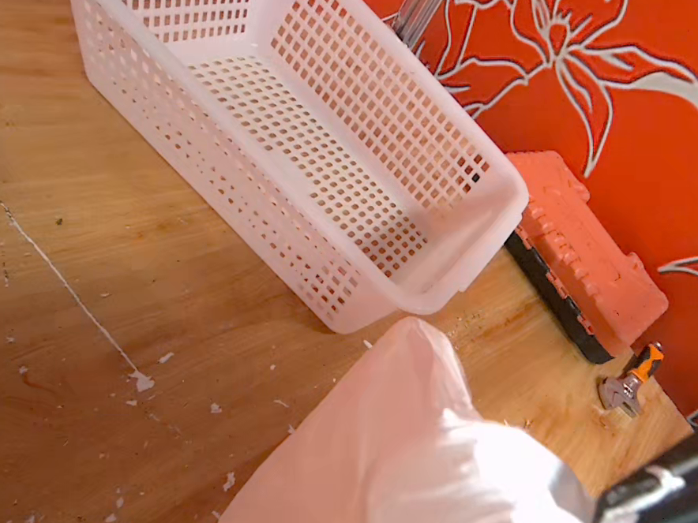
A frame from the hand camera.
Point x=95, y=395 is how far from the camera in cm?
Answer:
Depth: 32.3 cm.
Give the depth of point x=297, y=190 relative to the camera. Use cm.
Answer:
34.5 cm or so.
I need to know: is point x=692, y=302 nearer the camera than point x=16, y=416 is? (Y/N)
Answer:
N.
